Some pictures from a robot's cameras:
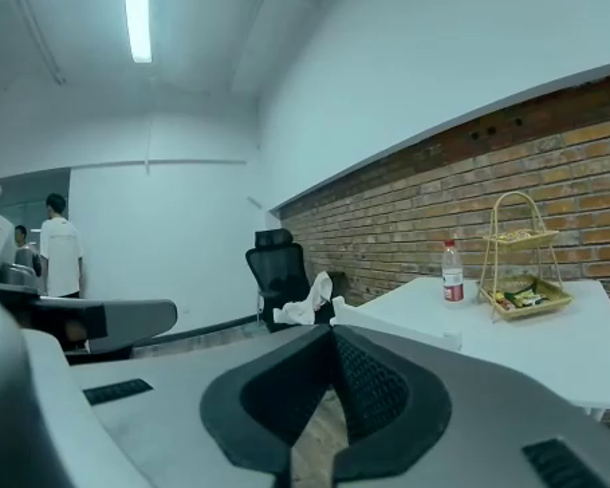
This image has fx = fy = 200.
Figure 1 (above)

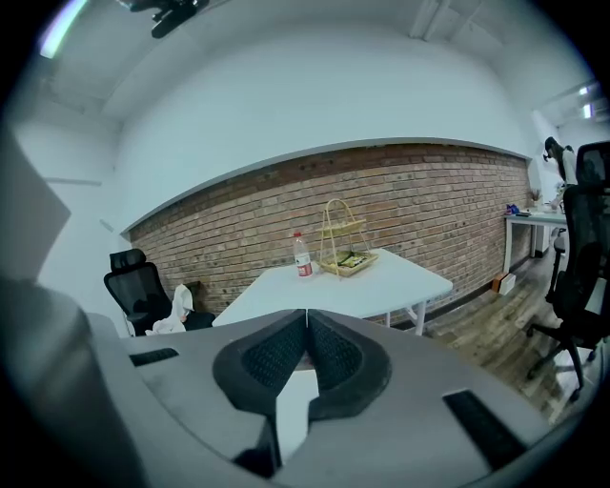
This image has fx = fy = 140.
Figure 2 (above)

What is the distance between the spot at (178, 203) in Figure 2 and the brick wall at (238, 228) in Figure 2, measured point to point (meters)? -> 0.70
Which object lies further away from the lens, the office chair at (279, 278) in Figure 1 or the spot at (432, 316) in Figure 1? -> office chair at (279, 278) in Figure 1
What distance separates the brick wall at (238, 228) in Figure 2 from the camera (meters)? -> 0.98
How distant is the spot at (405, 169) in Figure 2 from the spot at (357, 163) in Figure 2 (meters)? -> 0.35
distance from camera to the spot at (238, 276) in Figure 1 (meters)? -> 2.51
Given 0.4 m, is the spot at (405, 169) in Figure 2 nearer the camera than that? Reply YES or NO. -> NO
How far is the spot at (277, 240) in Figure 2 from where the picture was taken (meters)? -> 0.96
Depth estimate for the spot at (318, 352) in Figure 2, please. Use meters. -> 0.09
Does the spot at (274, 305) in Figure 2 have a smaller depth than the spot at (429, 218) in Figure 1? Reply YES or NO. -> YES
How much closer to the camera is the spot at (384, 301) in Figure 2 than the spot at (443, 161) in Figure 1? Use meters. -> 0.38
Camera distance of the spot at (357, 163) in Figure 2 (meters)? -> 0.85
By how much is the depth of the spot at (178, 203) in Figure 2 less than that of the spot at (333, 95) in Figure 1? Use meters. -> 0.16
